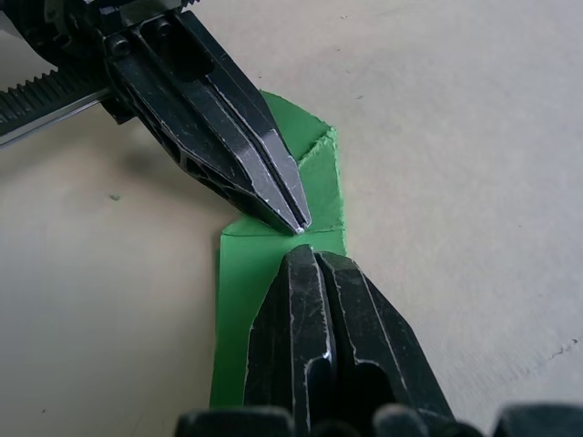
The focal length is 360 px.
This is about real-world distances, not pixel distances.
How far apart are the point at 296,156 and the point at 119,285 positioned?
7.0cm

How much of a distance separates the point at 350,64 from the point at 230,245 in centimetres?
9.4

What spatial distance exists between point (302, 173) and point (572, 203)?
3.35 inches

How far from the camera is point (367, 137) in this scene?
0.424 ft

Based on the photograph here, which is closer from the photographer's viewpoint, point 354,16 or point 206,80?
point 206,80

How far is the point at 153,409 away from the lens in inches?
3.54

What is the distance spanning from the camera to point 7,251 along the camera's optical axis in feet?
0.382

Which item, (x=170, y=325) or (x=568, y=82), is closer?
(x=170, y=325)

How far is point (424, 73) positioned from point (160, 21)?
0.100 meters

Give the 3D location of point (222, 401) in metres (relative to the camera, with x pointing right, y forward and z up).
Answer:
(-0.017, 0.088, -0.046)

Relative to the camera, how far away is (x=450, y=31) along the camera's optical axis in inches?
6.03

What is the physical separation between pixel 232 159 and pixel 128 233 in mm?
45

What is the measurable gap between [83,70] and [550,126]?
0.514 feet

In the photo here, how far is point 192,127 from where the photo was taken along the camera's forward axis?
0.101 metres

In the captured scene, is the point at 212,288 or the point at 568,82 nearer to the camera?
the point at 212,288

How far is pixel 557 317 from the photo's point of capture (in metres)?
0.093

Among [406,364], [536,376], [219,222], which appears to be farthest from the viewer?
[219,222]

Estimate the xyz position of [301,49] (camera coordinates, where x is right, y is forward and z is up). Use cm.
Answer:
(0.5, 15.7, 7.4)

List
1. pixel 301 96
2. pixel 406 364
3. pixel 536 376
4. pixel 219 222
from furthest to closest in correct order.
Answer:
pixel 301 96
pixel 219 222
pixel 536 376
pixel 406 364

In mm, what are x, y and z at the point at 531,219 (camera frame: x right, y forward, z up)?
(74, 108, -1)

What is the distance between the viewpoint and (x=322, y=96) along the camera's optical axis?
0.464 ft

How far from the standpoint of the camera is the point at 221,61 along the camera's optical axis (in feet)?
0.353

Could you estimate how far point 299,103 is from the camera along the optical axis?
5.54 inches
